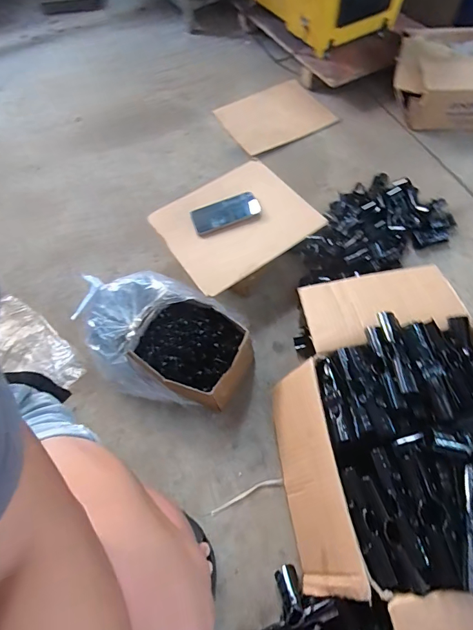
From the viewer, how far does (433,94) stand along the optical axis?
89.2 cm

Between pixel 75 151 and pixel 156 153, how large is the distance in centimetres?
26.0

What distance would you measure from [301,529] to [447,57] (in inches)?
45.99

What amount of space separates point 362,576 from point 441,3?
59.44 inches

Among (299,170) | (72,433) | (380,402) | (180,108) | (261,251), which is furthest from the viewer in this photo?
(180,108)

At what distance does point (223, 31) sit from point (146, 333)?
4.317 feet

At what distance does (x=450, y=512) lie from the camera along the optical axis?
1.603 ft

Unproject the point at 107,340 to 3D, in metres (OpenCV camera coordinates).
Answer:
(-0.235, 0.040, 0.730)

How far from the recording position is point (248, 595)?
24.39 inches

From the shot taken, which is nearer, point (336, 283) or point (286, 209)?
point (336, 283)

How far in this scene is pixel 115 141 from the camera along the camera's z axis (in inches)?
43.96

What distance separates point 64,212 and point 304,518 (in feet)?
2.974

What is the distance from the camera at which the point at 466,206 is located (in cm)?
88.8

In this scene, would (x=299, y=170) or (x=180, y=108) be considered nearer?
(x=299, y=170)

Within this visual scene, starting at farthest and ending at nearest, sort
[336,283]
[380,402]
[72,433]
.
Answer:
1. [336,283]
2. [380,402]
3. [72,433]

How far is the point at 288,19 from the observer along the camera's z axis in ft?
3.712

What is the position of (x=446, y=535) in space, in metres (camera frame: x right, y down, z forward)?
(0.250, 0.257, 0.473)

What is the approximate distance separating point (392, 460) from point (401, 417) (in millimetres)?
57

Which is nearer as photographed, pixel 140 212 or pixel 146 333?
pixel 146 333

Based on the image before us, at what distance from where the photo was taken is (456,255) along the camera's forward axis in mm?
831

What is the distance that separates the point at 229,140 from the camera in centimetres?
111.0

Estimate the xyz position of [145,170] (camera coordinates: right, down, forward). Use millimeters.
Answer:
(-254, -411, 1051)

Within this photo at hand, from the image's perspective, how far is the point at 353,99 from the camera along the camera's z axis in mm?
1114
